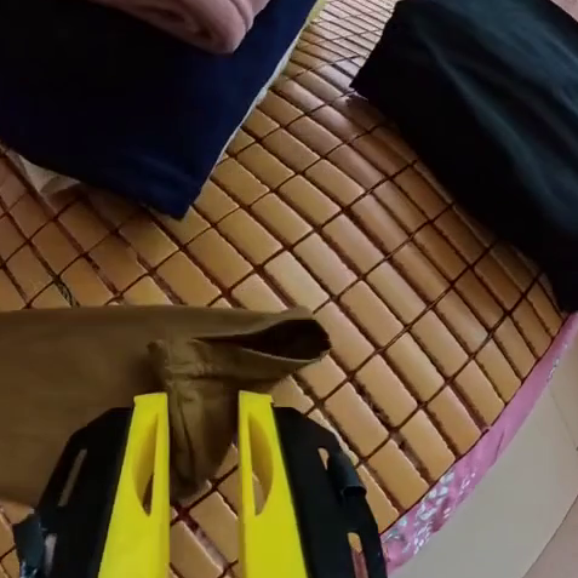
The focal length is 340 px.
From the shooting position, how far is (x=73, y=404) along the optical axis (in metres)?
0.130

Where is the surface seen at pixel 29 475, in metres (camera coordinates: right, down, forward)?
(-0.122, 0.083, 0.112)

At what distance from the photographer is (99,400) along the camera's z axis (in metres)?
0.133

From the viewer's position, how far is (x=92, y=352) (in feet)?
0.461

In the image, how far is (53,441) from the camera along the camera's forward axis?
0.122 m

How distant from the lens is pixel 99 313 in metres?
0.148

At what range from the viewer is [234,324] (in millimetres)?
159

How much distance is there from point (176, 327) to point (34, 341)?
0.246ft

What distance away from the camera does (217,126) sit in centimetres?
15.0

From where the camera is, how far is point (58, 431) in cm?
12.5

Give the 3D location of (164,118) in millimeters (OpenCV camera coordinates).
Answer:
(-47, -76, 136)

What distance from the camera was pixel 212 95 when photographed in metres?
0.141

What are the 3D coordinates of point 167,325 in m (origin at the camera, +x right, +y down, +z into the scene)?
(-0.056, 0.015, 0.152)
